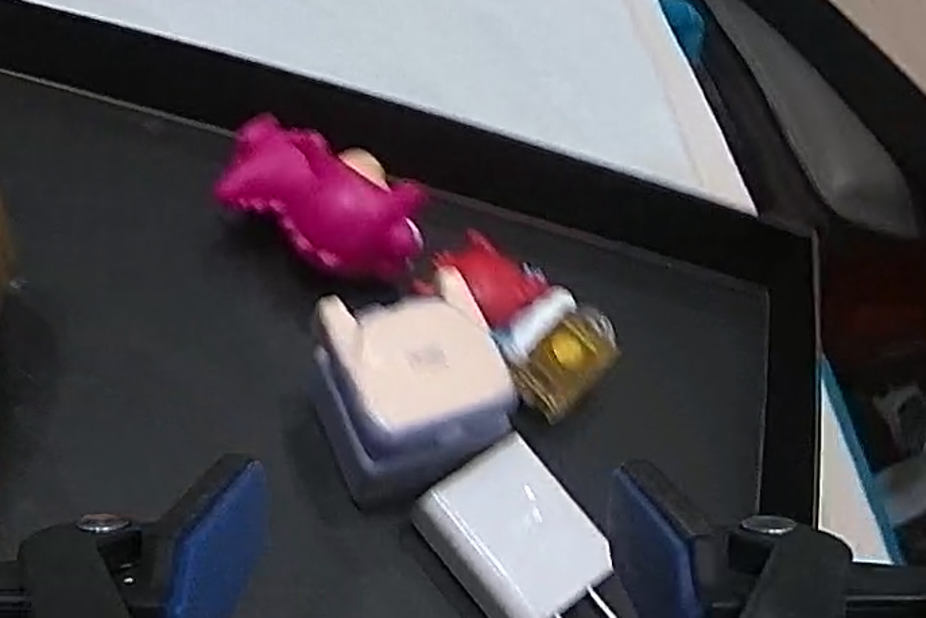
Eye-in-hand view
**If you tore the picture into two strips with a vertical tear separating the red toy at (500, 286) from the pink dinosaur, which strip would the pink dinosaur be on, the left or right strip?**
Left

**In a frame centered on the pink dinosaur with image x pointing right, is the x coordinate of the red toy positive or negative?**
Positive

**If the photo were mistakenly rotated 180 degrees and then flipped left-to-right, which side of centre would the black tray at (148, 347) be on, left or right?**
Left

